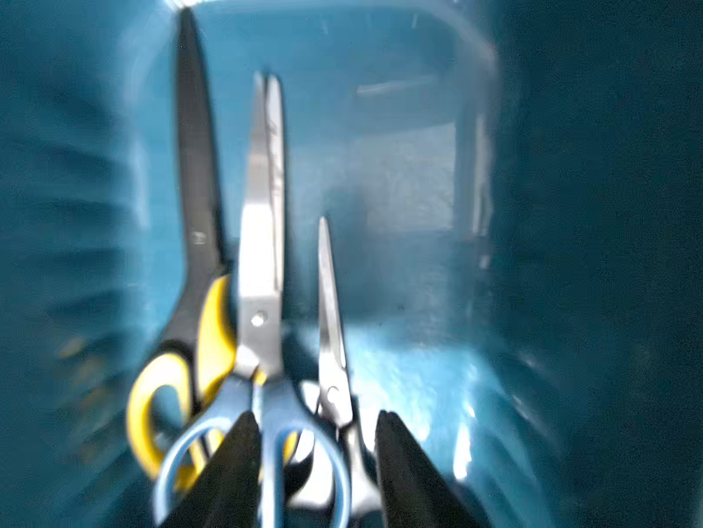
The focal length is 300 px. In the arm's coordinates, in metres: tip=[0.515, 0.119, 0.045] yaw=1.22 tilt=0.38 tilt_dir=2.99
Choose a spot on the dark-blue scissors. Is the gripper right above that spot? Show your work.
Dark-blue scissors: at (283, 416)
Spot straight below the gripper: (340, 396)
Error right in the picture ≈ -0.021 m
Error up in the picture ≈ -0.002 m
Picture right, in the arm's axes = (cos(yaw), sin(yaw)) = (cos(1.22), sin(1.22)) = (0.344, 0.939)
Picture up, in the arm's axes = (-sin(yaw), cos(yaw)) = (-0.939, 0.344)
Move = error right × picture right + error up × picture up = -0.021 × (0.344, 0.939) + (-0.002) × (-0.939, 0.344) = (-0.005, -0.020) m
Target = tip + move = (0.515, 0.119) + (-0.005, -0.020) = (0.510, 0.099) m
Distance to move = √((-0.005)² + (-0.020)²) = 0.021 m
Lined up (within 0.02 m)? 0.021 ≥ 0.02, so no
